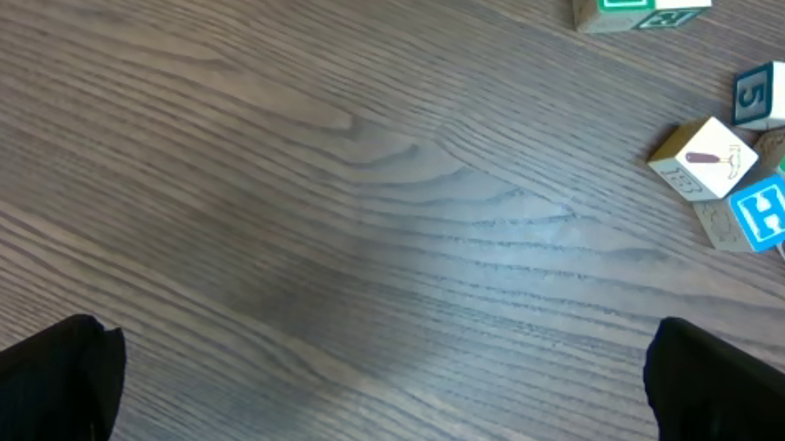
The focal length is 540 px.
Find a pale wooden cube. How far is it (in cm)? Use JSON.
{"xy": [703, 158], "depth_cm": 26.5}
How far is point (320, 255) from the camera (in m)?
0.290
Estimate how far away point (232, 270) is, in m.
0.290
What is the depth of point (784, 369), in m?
0.280
